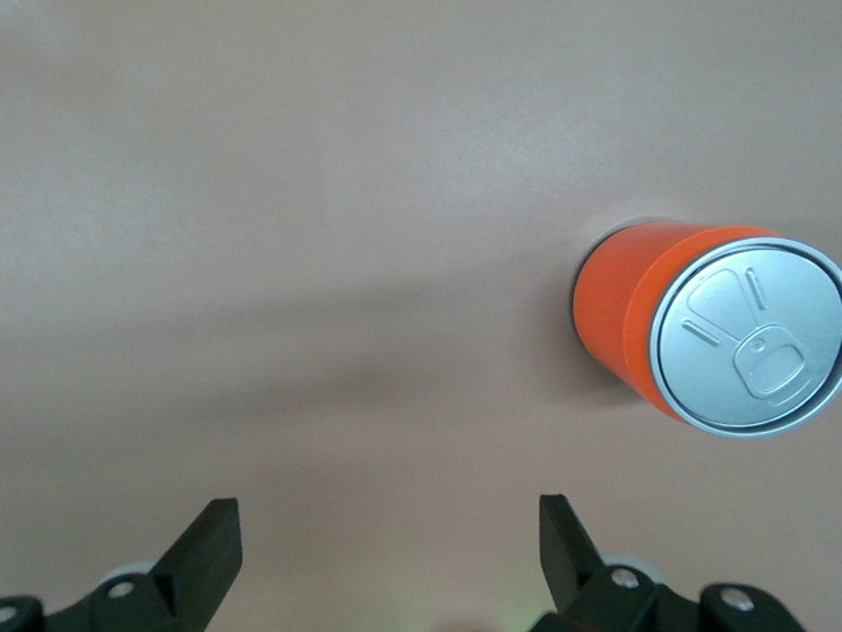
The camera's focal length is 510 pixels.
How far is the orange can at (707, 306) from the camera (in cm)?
42.1
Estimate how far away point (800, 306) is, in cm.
39.6
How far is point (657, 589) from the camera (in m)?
0.101
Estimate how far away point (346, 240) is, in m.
0.596
